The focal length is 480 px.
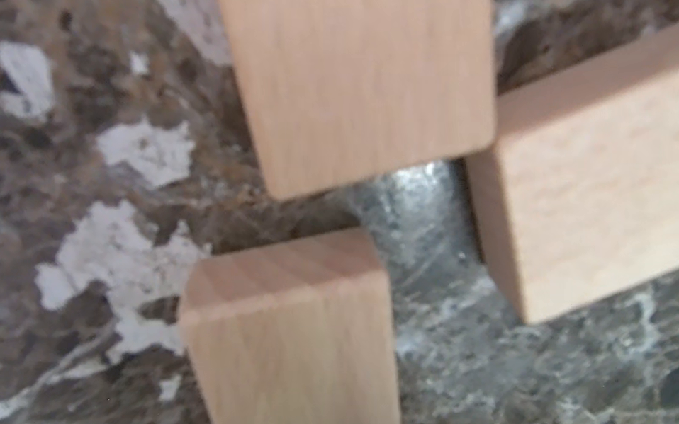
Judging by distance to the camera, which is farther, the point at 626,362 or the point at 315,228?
the point at 626,362

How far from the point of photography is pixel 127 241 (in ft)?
0.237

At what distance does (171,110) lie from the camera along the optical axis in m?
0.065

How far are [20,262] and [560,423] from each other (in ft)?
0.360

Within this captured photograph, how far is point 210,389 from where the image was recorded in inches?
2.70

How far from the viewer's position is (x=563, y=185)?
0.203 feet

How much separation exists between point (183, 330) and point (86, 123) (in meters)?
0.029

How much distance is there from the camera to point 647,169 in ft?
0.207

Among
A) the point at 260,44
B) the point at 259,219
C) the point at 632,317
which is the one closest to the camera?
the point at 260,44

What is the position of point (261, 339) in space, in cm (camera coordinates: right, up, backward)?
(-1.1, -1.7, -6.6)

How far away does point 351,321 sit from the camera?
66 millimetres

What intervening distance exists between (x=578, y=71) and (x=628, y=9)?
0.013 m

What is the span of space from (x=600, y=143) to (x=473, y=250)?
27 millimetres

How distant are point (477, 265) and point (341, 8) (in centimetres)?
5.0

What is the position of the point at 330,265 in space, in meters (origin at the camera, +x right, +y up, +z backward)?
(-0.001, -0.007, -0.067)

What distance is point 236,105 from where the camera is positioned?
66 millimetres

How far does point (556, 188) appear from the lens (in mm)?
62

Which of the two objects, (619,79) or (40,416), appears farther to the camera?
(40,416)

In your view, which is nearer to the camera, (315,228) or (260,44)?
(260,44)

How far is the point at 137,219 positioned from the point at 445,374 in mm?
63

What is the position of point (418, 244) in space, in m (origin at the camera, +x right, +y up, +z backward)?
(0.013, -0.005, -0.079)

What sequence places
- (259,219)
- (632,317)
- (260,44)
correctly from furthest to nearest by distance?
(632,317)
(259,219)
(260,44)

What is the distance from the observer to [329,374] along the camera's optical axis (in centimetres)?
7.0
